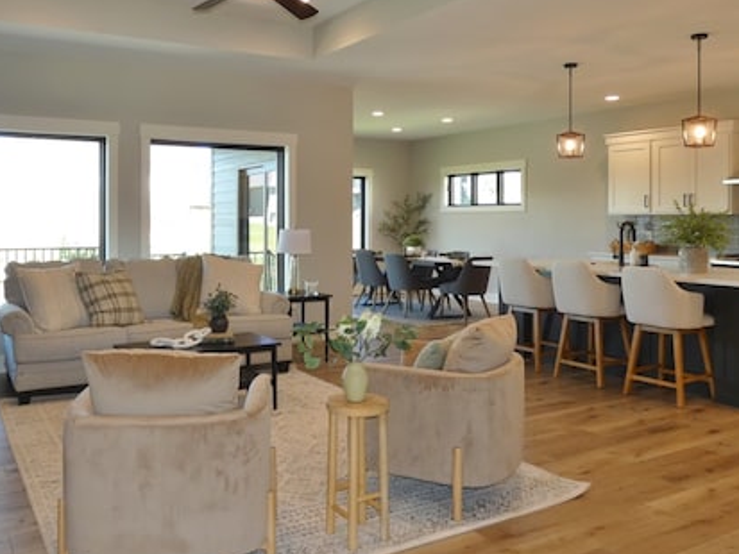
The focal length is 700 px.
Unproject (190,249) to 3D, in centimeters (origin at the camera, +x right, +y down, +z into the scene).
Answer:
(-186, -29, 718)

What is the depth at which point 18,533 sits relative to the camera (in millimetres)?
2990

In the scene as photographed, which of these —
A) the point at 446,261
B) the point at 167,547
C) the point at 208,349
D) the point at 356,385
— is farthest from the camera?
the point at 446,261

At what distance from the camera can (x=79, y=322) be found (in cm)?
525

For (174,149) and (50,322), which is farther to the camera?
(174,149)

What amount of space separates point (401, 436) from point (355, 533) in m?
0.53

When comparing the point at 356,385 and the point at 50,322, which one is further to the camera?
the point at 50,322

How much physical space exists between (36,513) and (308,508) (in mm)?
1236

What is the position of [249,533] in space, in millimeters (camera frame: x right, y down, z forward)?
(-433, 911, 2567)

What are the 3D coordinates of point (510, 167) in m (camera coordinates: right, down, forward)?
(2.19, -1.74, 11.16)

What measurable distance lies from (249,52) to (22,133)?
7.04 ft

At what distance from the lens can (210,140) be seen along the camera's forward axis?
6.85 metres

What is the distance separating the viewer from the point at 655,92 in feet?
27.4

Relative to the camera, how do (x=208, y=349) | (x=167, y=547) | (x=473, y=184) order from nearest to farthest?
(x=167, y=547) → (x=208, y=349) → (x=473, y=184)

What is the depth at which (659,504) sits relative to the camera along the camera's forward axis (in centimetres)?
355

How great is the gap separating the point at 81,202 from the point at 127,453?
15.2ft

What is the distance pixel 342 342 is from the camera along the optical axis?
2.95 m

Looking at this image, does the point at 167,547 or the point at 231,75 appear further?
the point at 231,75

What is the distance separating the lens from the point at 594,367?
19.1ft

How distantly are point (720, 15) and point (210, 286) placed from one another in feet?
14.6

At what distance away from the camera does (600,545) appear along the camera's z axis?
10.2 feet

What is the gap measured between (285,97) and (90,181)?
7.24ft

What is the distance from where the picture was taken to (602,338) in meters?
5.78
